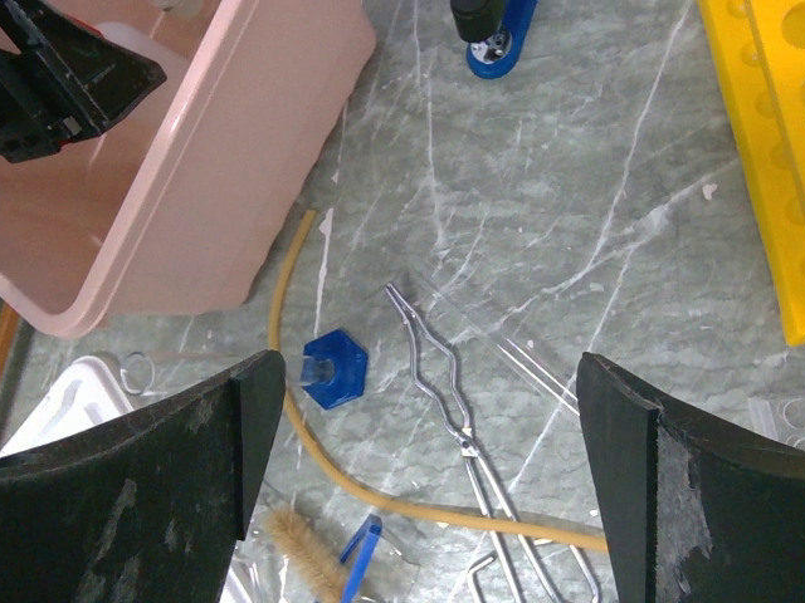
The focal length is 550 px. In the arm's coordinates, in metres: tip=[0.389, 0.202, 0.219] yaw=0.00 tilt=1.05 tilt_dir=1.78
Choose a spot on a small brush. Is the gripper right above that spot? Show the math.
Small brush: pixel (312, 559)
Where the gripper would land: (556, 374)
Error right in the picture ~ -0.164 m
Error up in the picture ~ -0.125 m
Picture right, in the arm's axes = (cos(yaw), sin(yaw)) = (cos(0.00), sin(0.00)) = (1.000, 0.000)
Picture up, in the arm's axes = (-sin(yaw), cos(yaw)) = (0.000, 1.000)
Move = error right * picture right + error up * picture up = -0.164 * (1.000, 0.000) + (-0.125) * (0.000, 1.000) = (-0.164, -0.125) m
New position = tip + move = (0.389, 0.202) + (-0.164, -0.125) = (0.225, 0.077) m
Length of the move = sqrt((-0.164)**2 + (-0.125)**2) = 0.206 m
Lined up (within 0.02 m)? 0.206 >= 0.02, so no
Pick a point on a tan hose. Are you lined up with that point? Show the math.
Tan hose: pixel (371, 496)
Where the gripper would land: (556, 374)
Error right in the picture ~ -0.127 m
Error up in the picture ~ -0.084 m
Picture right, in the arm's axes = (cos(yaw), sin(yaw)) = (cos(0.00), sin(0.00)) = (1.000, 0.000)
Picture up, in the arm's axes = (-sin(yaw), cos(yaw)) = (0.000, 1.000)
Move = error right * picture right + error up * picture up = -0.127 * (1.000, 0.000) + (-0.084) * (0.000, 1.000) = (-0.127, -0.084) m
New position = tip + move = (0.389, 0.202) + (-0.127, -0.084) = (0.262, 0.118) m
Length of the move = sqrt((-0.127)**2 + (-0.084)**2) = 0.152 m
Lined up (within 0.02 m)? 0.152 >= 0.02, so no
